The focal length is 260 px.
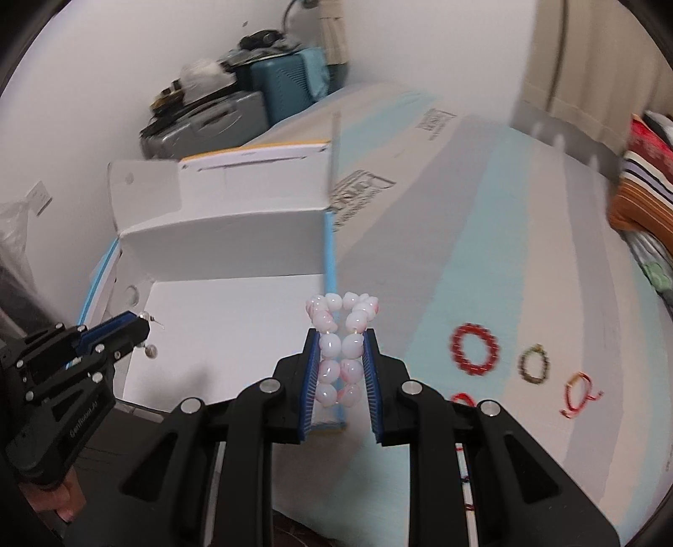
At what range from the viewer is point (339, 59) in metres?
0.869

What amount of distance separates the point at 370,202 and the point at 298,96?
74.9cm

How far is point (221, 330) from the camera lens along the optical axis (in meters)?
0.328

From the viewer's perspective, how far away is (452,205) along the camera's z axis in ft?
1.658

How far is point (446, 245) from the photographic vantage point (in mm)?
430

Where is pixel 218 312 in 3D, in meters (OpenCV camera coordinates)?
(-0.183, 0.056, 0.345)

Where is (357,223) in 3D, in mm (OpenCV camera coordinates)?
(24, -92, 461)

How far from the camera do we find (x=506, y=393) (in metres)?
0.265

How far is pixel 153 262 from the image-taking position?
1.105ft

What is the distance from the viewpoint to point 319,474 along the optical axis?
222 mm

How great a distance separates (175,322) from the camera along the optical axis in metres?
0.332

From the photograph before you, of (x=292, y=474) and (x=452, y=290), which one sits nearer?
(x=292, y=474)

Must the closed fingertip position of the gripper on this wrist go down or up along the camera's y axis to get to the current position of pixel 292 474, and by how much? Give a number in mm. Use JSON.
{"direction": "down", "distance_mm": 185}

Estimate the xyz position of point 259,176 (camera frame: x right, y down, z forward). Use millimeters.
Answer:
(-174, -202, 487)

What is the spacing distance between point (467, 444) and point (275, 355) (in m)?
0.279

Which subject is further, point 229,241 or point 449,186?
point 449,186

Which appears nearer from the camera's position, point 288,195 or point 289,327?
point 289,327

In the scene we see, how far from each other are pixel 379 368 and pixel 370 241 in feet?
1.161

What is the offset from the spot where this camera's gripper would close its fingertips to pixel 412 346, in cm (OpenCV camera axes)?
(8.6, 5.5, 18.6)

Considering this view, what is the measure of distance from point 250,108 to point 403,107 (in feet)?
1.899

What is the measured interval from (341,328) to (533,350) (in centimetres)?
33.8

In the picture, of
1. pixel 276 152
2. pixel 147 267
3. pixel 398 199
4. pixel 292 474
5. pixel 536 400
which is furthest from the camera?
pixel 398 199

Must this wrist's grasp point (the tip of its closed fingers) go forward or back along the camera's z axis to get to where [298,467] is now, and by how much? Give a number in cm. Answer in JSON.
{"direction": "forward", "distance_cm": 9.8}

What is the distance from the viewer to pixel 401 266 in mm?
398

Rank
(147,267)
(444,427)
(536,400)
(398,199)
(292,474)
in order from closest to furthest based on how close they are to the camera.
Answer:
(444,427) < (292,474) < (536,400) < (147,267) < (398,199)

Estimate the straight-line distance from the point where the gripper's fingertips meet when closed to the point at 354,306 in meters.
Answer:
0.021

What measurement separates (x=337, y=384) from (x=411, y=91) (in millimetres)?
1219
